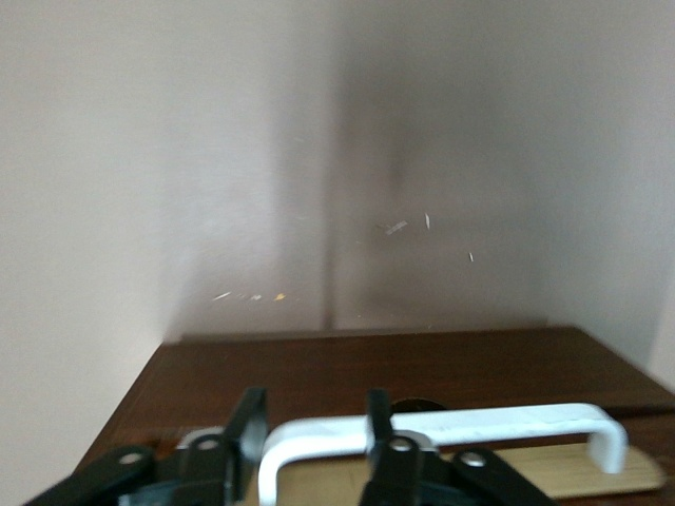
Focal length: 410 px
<question>What's the camera depth reading for the spot at <381, 472>? I need it in cm.</question>
<answer>9.9 centimeters.</answer>
<question>What's the camera depth reading for the spot at <484, 213>? I need it in cm.</question>
<answer>31.2 centimeters.</answer>
<question>What's the camera depth reading for the spot at <383, 42>? I need it in cm.</question>
<answer>27.1 centimeters.</answer>
